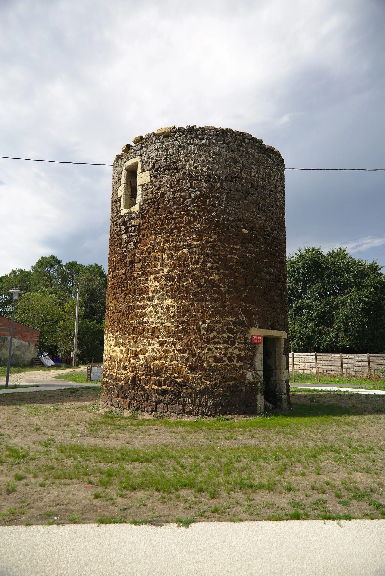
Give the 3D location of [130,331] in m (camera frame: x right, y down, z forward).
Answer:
(-1.57, 1.10, 9.12)

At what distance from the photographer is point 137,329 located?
8961 millimetres

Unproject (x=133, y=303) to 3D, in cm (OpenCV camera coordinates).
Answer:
(-152, 40, 919)

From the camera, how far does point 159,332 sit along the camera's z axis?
8.55 metres

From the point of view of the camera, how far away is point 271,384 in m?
9.82

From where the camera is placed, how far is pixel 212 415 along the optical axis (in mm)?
7965

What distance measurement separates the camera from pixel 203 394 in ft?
26.5

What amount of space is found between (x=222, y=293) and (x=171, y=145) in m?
4.00

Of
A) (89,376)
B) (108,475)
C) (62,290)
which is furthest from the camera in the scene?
(62,290)

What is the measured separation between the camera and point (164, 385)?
8.30 metres

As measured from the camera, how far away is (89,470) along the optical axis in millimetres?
4734

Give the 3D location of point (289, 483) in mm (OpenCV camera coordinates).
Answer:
(1168, 2360, 4336)

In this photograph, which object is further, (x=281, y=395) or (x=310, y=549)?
(x=281, y=395)

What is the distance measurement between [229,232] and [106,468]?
19.2 feet

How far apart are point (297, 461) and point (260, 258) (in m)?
5.19

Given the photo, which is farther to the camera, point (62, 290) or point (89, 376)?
point (62, 290)

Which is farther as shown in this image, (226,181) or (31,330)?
(31,330)

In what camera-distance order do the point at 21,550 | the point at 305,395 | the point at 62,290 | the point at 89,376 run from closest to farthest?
the point at 21,550, the point at 305,395, the point at 89,376, the point at 62,290

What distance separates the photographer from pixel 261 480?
14.6 feet

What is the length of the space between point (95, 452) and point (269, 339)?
237 inches

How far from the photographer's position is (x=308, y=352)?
29172 mm

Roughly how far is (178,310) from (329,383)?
572 inches

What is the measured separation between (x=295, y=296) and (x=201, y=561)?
3036 centimetres
